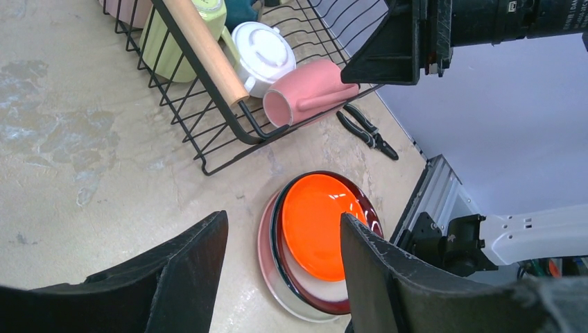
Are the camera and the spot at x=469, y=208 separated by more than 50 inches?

no

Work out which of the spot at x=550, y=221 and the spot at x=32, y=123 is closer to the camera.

spot at x=32, y=123

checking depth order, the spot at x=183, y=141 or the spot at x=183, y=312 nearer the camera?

spot at x=183, y=312

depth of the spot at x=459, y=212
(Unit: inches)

28.6

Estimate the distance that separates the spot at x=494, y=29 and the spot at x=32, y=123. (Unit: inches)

17.5

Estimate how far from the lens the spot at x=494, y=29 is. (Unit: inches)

9.3

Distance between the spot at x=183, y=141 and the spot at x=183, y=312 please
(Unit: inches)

13.2

